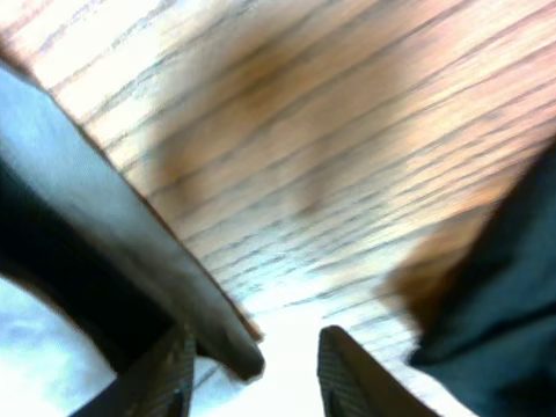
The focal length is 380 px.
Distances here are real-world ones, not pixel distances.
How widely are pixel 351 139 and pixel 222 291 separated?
0.07m

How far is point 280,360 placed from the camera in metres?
0.14

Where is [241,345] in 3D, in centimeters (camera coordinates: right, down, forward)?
(-1.4, 5.1, 13.9)

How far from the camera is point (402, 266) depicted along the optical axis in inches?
5.06

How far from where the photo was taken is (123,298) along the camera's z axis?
0.12 metres

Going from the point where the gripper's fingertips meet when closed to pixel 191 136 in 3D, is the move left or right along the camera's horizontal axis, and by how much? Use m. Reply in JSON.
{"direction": "left", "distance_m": 0.019}

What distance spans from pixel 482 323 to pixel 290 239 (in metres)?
0.06

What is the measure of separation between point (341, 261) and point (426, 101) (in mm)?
55

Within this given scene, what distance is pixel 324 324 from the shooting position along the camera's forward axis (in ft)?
0.45

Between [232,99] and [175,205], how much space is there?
0.04m

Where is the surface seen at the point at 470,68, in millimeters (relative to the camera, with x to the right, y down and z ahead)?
(52, -38, 104)

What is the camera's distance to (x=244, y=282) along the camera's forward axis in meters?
0.13

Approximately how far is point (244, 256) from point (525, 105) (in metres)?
0.09

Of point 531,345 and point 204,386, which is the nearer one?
point 531,345

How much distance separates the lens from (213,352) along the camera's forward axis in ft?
0.45

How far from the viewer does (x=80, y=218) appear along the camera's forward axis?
11.3cm

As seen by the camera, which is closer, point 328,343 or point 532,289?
point 328,343

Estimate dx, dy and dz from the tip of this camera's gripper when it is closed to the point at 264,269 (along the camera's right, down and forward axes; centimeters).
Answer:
(0.1, -1.4, 3.2)

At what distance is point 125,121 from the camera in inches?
4.14

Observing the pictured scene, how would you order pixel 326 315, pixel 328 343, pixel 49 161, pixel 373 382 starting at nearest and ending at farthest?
pixel 373 382 → pixel 328 343 → pixel 49 161 → pixel 326 315

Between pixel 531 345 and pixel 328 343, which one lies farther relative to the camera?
pixel 531 345

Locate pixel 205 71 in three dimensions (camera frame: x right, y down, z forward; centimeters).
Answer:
(-2.0, -3.7, 10.1)

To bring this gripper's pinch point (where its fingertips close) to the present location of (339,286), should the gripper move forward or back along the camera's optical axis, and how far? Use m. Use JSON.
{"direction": "forward", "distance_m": 0.036}

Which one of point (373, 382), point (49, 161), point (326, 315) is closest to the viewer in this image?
point (373, 382)

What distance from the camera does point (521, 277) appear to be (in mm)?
114

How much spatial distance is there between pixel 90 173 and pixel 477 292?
0.400ft

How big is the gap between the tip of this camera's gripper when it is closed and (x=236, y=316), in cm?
4.1
